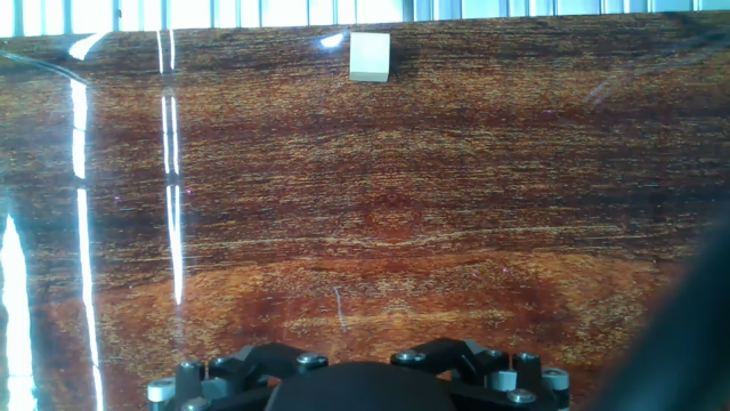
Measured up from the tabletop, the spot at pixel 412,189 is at 0 mm.
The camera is 423 mm above the tabletop.
